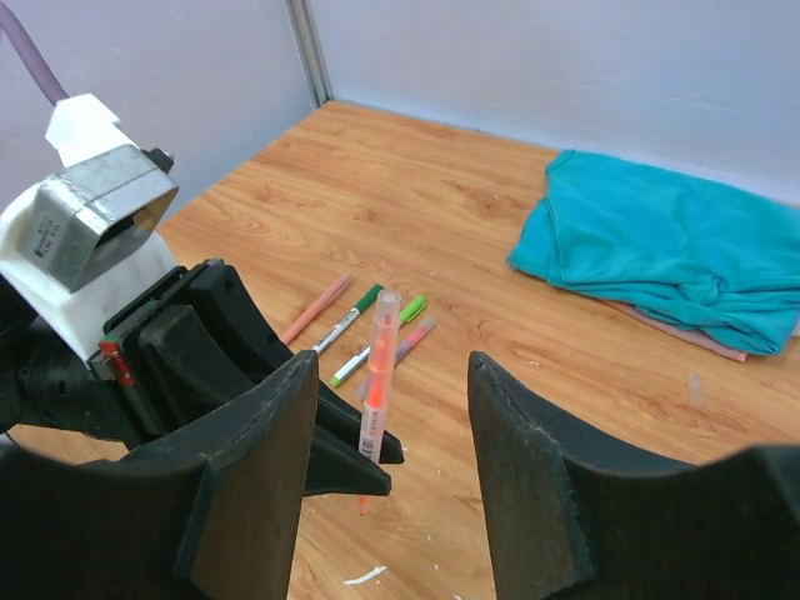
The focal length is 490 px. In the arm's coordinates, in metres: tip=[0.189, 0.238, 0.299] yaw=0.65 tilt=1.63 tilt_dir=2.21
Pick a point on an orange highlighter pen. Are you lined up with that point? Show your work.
Orange highlighter pen: at (388, 343)
Spot straight below the gripper: (440, 590)
Offset right in the picture ≈ 0.001 m
Offset up in the picture ≈ 0.026 m
Picture right, in the arm's axes = (cos(yaw), sin(yaw)) = (cos(0.65), sin(0.65)) = (0.796, 0.605)
Picture up, in the arm's axes = (-sin(yaw), cos(yaw)) = (-0.605, 0.796)
Move = offset right · picture right + offset up · picture up = 0.001 · (0.796, 0.605) + 0.026 · (-0.605, 0.796) = (-0.015, 0.021) m
Target = tip + move = (0.189, 0.238) + (-0.015, 0.021) = (0.174, 0.259) m
Distance to move = √((-0.015)² + 0.021²) = 0.026 m
Lined up (within 0.02 m)? 0.026 ≥ 0.02, so no
